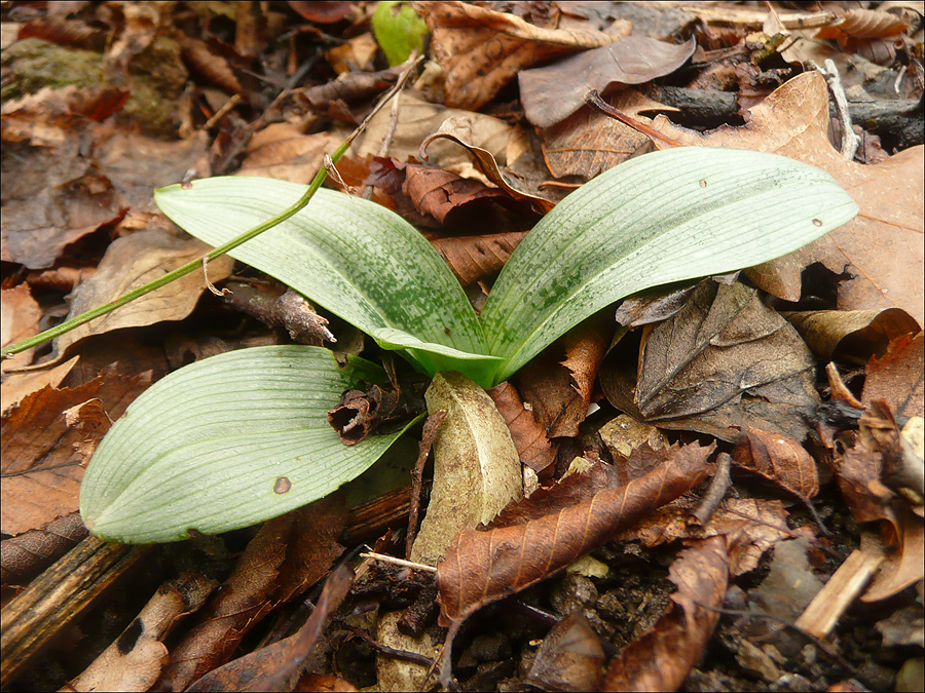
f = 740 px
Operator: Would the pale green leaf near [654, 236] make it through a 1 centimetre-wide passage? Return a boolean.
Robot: False
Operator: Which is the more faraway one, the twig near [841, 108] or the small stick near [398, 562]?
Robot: The twig.
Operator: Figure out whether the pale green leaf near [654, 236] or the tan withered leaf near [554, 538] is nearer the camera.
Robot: The tan withered leaf.
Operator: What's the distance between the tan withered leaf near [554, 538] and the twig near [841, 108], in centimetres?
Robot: 13.6 centimetres.
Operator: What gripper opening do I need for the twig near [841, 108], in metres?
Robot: 0.003 metres.
